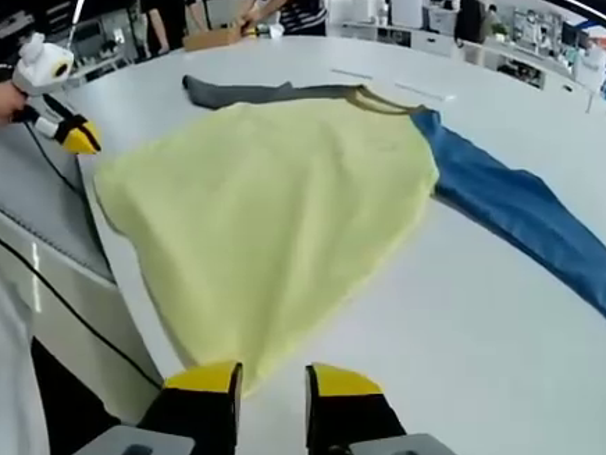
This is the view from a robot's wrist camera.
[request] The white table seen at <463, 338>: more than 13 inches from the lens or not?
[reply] no
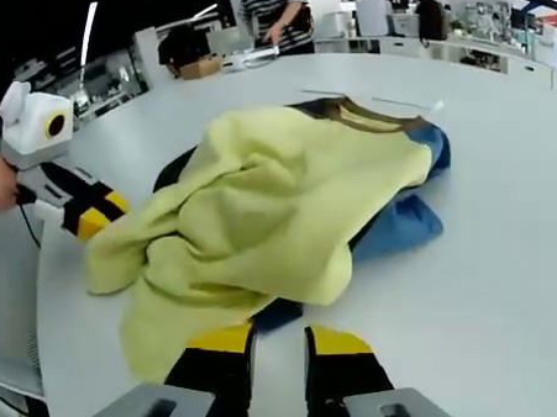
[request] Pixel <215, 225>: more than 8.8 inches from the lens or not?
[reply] no
